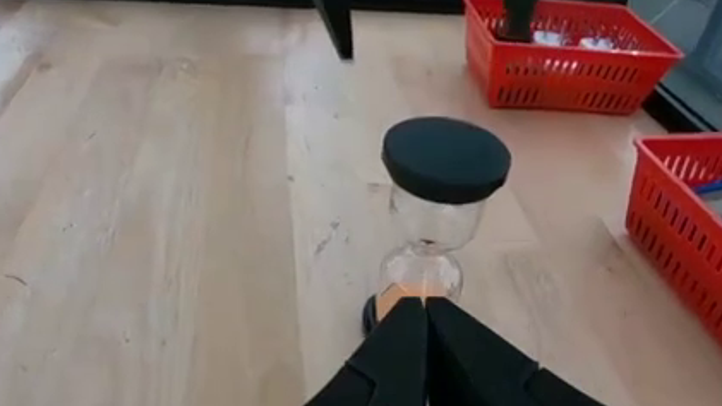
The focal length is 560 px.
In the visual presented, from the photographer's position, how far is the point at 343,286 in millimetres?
279

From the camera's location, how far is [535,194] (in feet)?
1.179

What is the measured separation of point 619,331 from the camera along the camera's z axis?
272 millimetres

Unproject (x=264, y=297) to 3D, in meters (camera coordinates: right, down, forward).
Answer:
(-0.046, 0.046, 0.269)

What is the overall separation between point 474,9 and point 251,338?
33.4cm

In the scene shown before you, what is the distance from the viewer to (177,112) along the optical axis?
0.400m

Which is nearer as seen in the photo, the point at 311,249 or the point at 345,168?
the point at 311,249

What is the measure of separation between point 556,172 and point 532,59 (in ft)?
0.306

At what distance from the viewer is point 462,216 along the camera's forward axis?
0.659 ft

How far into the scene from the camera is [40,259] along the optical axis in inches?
10.85

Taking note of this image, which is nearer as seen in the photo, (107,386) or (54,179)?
(107,386)

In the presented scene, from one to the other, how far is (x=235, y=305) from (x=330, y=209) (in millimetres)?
88

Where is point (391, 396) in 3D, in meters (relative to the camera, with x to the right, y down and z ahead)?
(0.004, 0.023, 0.065)

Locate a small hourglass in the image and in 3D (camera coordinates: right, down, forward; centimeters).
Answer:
[443, 221], at (3.0, 0.7, 20.1)

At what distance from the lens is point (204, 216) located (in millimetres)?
313

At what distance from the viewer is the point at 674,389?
24.6cm

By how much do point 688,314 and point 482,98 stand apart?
9.39 inches

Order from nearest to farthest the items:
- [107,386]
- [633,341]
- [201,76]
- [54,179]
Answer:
1. [107,386]
2. [633,341]
3. [54,179]
4. [201,76]
